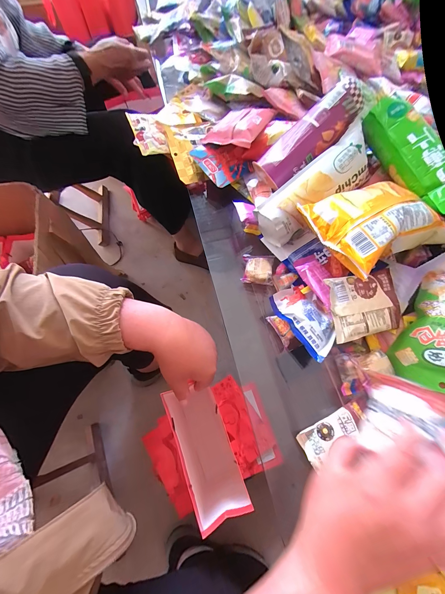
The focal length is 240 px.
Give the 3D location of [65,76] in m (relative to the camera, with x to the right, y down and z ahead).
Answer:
(-0.336, -0.470, 0.521)

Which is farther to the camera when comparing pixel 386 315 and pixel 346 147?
pixel 346 147

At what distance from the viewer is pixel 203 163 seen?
46.4cm

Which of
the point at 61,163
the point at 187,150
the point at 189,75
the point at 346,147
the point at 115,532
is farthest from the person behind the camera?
the point at 61,163

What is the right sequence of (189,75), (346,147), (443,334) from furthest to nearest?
(189,75), (346,147), (443,334)

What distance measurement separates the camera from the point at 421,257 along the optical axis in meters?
0.359

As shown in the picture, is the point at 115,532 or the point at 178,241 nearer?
the point at 115,532

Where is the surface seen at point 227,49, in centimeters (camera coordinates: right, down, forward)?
(1.2, -58.5, 57.8)

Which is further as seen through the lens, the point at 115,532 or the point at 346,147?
the point at 346,147

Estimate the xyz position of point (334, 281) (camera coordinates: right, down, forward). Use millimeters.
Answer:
(154, -21, 336)

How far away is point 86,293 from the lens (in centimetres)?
29.9

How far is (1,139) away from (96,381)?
0.693 metres

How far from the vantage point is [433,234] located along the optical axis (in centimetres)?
33.9

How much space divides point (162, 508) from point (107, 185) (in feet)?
4.072

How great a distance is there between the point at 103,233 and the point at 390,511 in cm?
111.7

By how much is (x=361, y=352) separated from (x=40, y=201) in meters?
0.752

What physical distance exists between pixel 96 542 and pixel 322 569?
207 millimetres

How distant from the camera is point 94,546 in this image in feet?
0.765

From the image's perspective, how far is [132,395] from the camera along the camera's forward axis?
78.2 centimetres

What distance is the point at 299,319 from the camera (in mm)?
350

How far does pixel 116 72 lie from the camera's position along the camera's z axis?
62.2 centimetres

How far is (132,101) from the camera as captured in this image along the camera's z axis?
0.765m

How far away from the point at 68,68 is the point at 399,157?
0.660 metres
